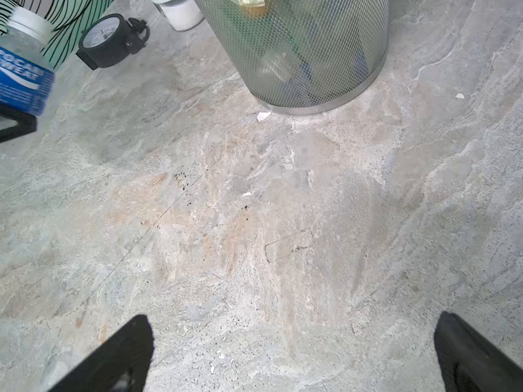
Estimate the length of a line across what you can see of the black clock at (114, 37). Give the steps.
True size ~ 14.4 cm
Edges: (79, 57), (144, 21)
Size in the image = sqrt((144 - 79)**2 + (57 - 21)**2) = 74 px
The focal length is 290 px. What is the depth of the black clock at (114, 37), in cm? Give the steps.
Distance = focal length * true size / size in the image = 290 * 14.4 / 74 = 56.4 cm
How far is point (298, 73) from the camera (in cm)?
31.7
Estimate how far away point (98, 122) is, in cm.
50.7
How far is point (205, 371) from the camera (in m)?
0.27
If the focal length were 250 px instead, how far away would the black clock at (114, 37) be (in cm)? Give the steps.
Distance = focal length * true size / size in the image = 250 * 14.4 / 74 = 48.6 cm
